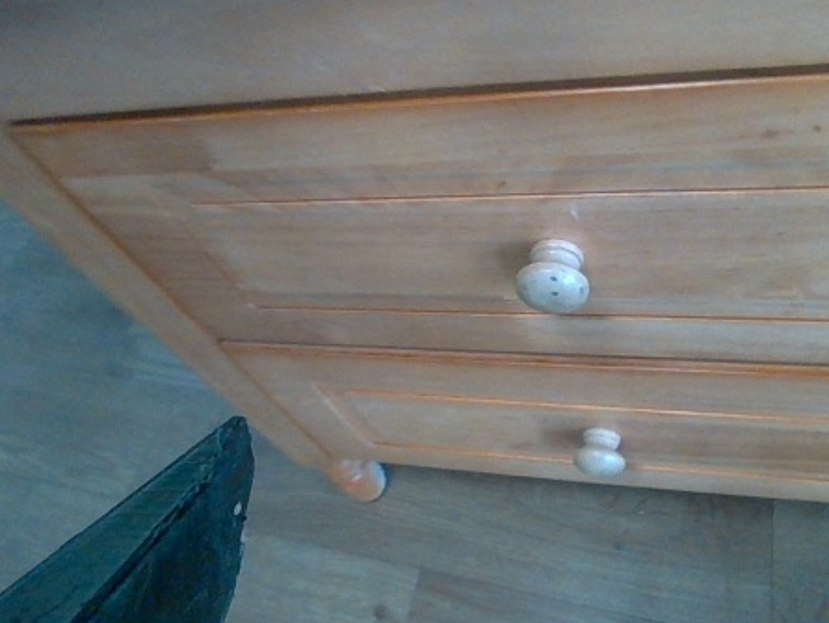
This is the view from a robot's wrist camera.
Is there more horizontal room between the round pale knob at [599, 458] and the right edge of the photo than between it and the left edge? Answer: no
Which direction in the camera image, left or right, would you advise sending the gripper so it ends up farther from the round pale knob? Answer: left
